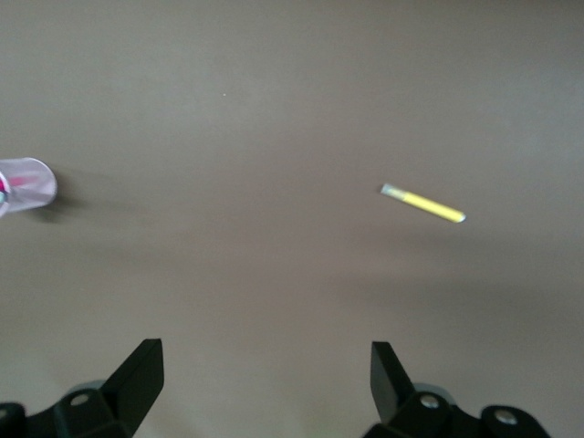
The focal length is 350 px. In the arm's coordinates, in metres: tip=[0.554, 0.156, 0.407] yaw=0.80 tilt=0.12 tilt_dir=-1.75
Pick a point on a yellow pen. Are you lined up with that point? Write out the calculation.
Yellow pen: pixel (390, 191)
Where the gripper would land: (310, 210)
Gap right in the picture ≈ 0.124 m
Gap up in the picture ≈ 0.032 m
Picture right, in the arm's axes = (cos(yaw), sin(yaw)) = (cos(0.80), sin(0.80)) = (0.697, 0.717)
Picture up, in the arm's axes = (-sin(yaw), cos(yaw)) = (-0.717, 0.697)
Move = gap right * picture right + gap up * picture up = 0.124 * (0.697, 0.717) + 0.032 * (-0.717, 0.697) = (0.063, 0.111) m
Target = tip + move = (0.554, 0.156) + (0.063, 0.111) = (0.617, 0.267) m
Distance to move = sqrt(0.063^2 + 0.111^2) = 0.128 m
Lined up (within 0.02 m)? 0.128 >= 0.02, so no
